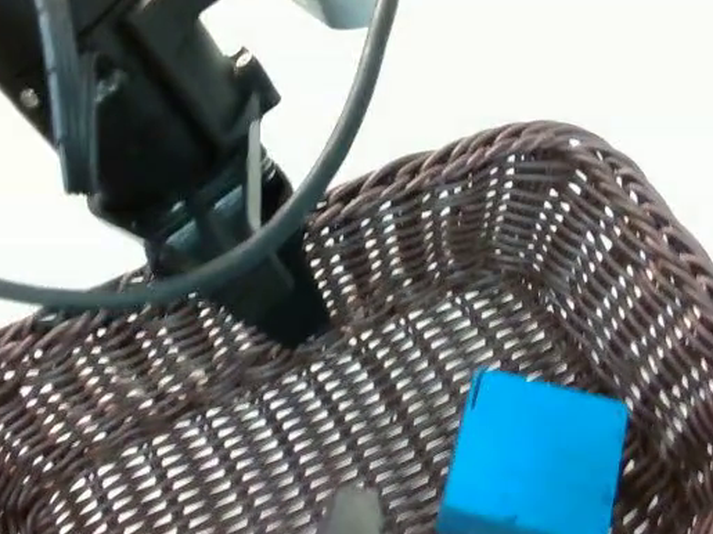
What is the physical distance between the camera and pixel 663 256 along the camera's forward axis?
34.1cm

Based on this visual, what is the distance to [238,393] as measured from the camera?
415 millimetres

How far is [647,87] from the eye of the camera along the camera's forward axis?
1.902 feet

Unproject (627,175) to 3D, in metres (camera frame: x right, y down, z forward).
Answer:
(0.111, -0.038, 0.357)

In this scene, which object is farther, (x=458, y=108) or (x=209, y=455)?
(x=458, y=108)

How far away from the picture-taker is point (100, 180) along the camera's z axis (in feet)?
0.828

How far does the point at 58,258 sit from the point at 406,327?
0.771ft

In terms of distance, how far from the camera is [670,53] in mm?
593

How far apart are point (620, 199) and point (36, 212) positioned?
36.3 cm

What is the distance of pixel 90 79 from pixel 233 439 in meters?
0.221

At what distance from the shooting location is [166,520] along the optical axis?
0.386 metres

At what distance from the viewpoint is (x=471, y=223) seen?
16.06 inches

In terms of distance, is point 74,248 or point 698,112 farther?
point 698,112

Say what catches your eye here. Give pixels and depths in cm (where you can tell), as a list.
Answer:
- blue cube (533, 466)
- basket (129, 432): 40.1 cm

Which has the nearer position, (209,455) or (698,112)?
(209,455)

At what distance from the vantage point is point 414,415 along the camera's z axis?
0.409 meters

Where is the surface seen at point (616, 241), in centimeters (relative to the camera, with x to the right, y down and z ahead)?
(11.1, -1.1, 36.9)

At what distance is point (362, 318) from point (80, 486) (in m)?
0.159
